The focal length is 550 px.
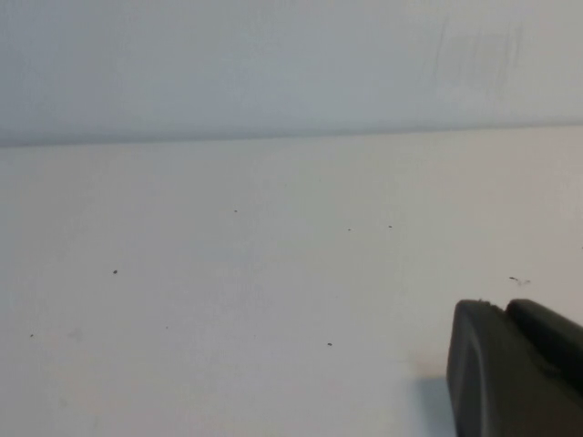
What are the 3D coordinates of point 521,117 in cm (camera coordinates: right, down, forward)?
(31.1, -14.4, 73.8)

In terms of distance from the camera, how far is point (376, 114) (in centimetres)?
73.1

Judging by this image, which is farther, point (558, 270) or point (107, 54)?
point (107, 54)

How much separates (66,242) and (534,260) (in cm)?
40.9

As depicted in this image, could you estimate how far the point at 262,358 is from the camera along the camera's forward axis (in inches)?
14.09

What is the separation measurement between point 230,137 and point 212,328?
0.401 meters

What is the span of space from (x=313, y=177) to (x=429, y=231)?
167mm

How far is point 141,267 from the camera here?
0.464m

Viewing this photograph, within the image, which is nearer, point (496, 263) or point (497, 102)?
point (496, 263)

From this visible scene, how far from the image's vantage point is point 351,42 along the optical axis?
673 mm

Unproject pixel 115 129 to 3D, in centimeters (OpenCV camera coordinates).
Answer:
(-23.1, -12.9, 74.0)

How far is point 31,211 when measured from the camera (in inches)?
22.23

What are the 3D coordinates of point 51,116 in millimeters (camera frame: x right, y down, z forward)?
(-310, -143, 726)

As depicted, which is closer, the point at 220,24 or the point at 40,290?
the point at 40,290

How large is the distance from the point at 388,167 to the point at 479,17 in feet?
0.687

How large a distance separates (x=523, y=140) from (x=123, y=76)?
51.3 cm

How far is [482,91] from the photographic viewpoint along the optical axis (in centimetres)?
71.4

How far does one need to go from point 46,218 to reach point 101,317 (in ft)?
0.642

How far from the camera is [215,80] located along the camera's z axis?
0.700 metres

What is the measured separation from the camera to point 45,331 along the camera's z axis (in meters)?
0.390

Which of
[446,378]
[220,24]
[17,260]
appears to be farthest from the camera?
[220,24]

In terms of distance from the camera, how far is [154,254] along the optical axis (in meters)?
0.482

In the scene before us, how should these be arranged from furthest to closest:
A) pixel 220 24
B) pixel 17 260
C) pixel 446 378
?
pixel 220 24 > pixel 17 260 > pixel 446 378
